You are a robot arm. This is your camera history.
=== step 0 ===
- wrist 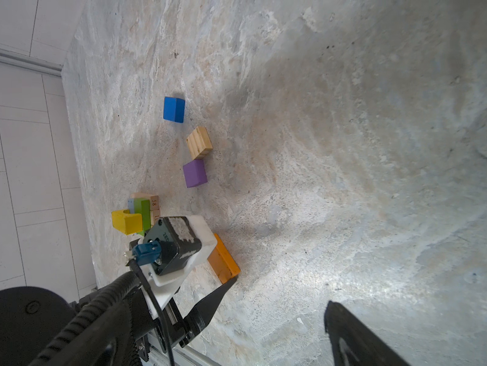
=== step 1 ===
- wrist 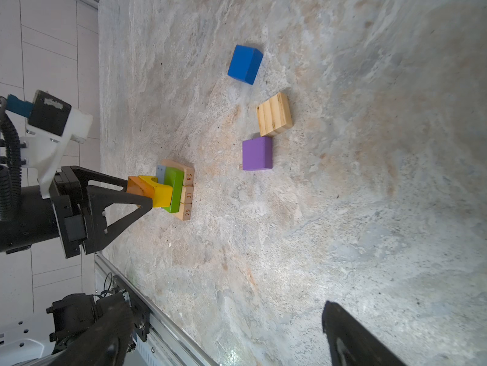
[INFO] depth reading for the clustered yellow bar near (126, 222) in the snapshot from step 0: 32 cm
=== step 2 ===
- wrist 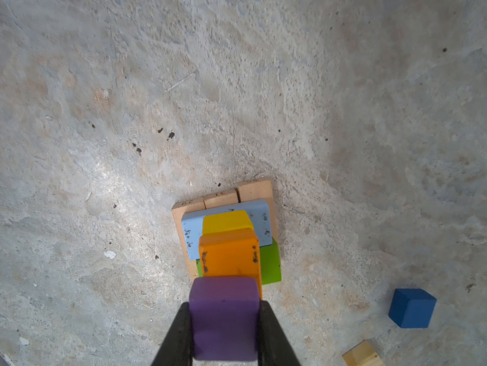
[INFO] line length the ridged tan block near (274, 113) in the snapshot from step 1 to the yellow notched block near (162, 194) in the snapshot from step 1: 18 cm
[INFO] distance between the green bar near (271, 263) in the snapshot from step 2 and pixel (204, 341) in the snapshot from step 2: 8 cm
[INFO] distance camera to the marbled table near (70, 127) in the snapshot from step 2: 14 cm
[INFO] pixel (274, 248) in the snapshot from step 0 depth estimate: 22 cm
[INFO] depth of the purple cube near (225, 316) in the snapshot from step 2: 8 cm
